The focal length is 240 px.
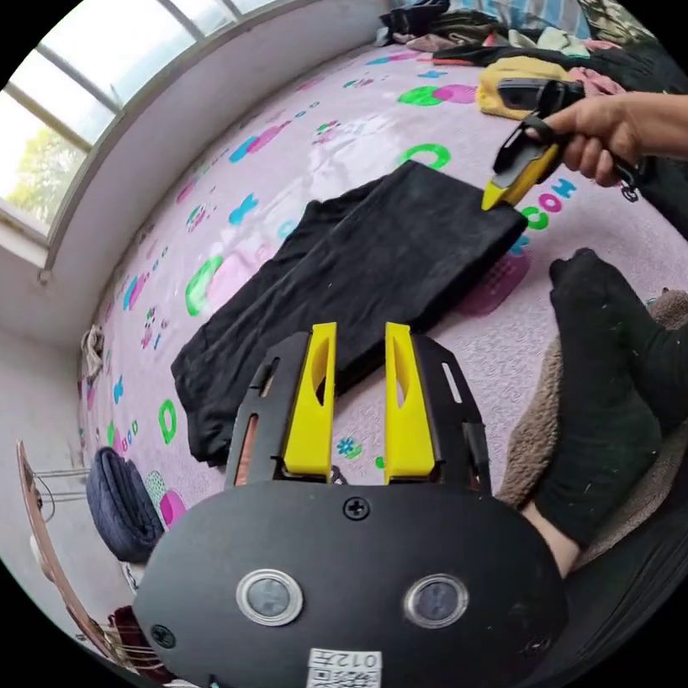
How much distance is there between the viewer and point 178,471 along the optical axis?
36.5 cm

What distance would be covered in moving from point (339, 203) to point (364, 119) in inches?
11.96

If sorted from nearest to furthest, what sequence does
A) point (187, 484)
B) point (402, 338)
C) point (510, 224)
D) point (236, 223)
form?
point (402, 338) < point (510, 224) < point (187, 484) < point (236, 223)

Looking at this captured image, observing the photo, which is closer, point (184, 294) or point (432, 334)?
point (432, 334)

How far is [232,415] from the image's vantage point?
29.7 centimetres

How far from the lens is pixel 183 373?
34.3 centimetres

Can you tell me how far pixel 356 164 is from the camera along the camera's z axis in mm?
359

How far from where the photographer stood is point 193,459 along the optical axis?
349mm

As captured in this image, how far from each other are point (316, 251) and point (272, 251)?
12.4cm

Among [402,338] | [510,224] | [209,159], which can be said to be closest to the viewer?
[402,338]

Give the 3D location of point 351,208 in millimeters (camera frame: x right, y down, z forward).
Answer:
(11, -206, 325)

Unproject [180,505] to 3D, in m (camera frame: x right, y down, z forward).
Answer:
(-0.332, 0.334, 0.349)

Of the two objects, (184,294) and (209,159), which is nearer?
(184,294)

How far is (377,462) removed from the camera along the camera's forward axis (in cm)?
24.1

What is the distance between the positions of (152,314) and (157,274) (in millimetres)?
153

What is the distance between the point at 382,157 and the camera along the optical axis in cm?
33.9

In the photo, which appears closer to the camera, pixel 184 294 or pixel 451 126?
pixel 451 126

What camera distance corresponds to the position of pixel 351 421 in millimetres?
263

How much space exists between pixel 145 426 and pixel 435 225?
0.719m

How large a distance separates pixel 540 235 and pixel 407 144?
11.29 inches

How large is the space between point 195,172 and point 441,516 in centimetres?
124.9

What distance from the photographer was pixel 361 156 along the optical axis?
1.180ft

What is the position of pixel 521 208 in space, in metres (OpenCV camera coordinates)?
(0.241, -0.179, 0.231)
